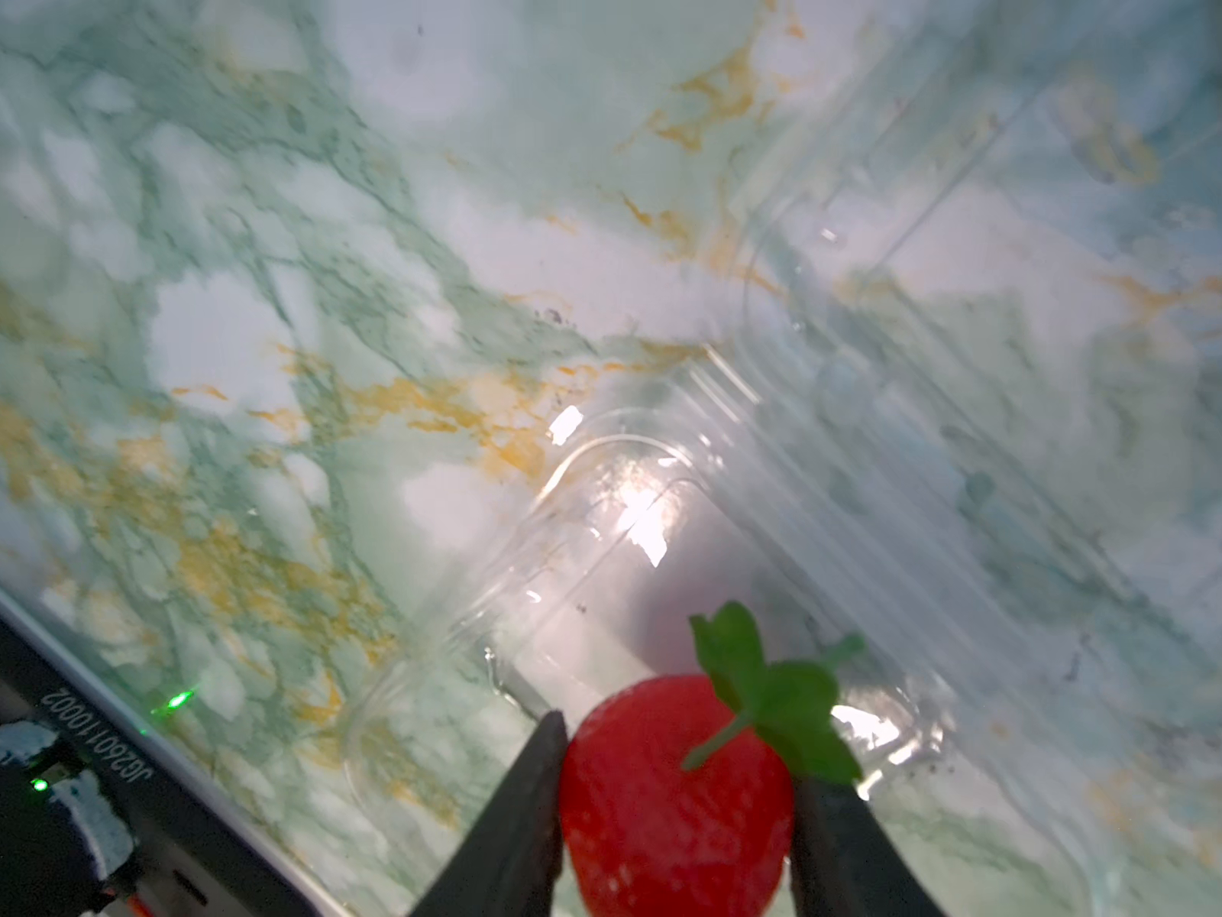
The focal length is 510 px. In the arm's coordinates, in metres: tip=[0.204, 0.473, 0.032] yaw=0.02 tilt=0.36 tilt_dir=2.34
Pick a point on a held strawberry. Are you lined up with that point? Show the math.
Held strawberry: at (674, 800)
Where the gripper would land: (662, 740)
Error right in the picture ≈ 0.007 m
Error up in the picture ≈ 0.008 m (measured in the arm's xy plane; from this camera angle, the point appears below the landing spot)
Picture right, in the arm's axes = (cos(yaw), sin(yaw)) = (cos(0.02), sin(0.02)) = (1.000, 0.020)
Picture up, in the arm's axes = (-sin(yaw), cos(yaw)) = (-0.020, 1.000)
Move = error right · picture right + error up · picture up = 0.007 · (1.000, 0.020) + 0.008 · (-0.020, 1.000) = (0.007, 0.008) m
Goal = tip + move = (0.204, 0.473) + (0.007, 0.008) = (0.211, 0.481) m
Distance to move = √(0.007² + 0.008²) = 0.011 m
Lined up (within 0.02 m)? 0.011 < 0.02, so yes
